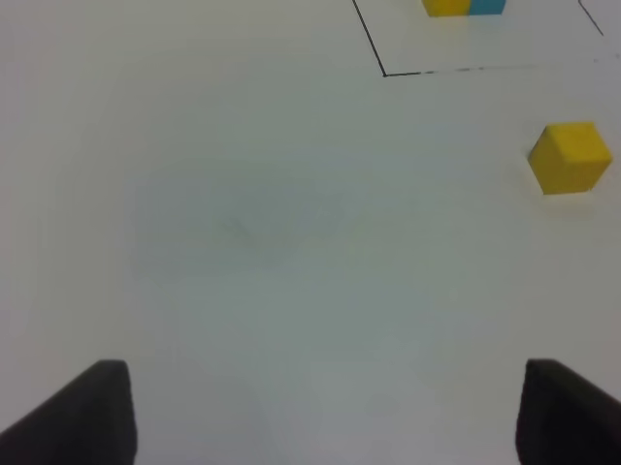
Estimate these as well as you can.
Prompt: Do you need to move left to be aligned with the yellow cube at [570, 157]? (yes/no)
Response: No.

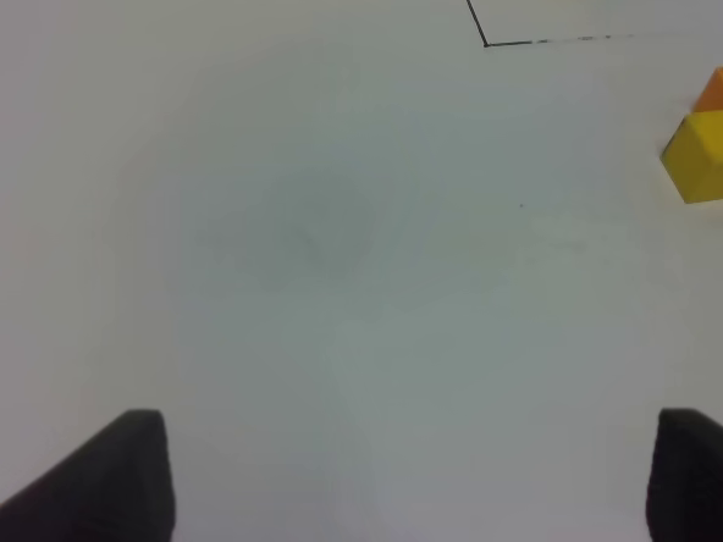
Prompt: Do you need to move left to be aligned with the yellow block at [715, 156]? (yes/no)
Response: No.

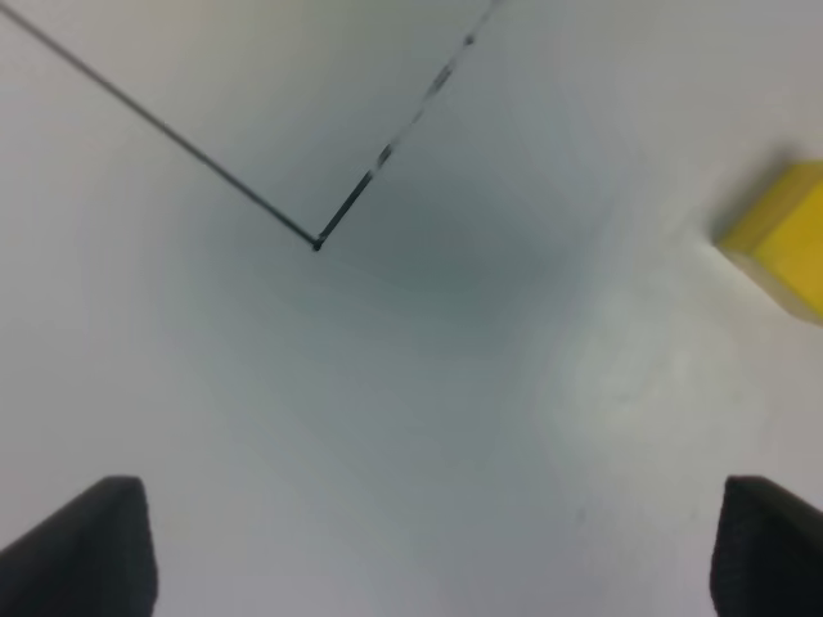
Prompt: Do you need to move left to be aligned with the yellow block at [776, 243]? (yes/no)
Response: No.

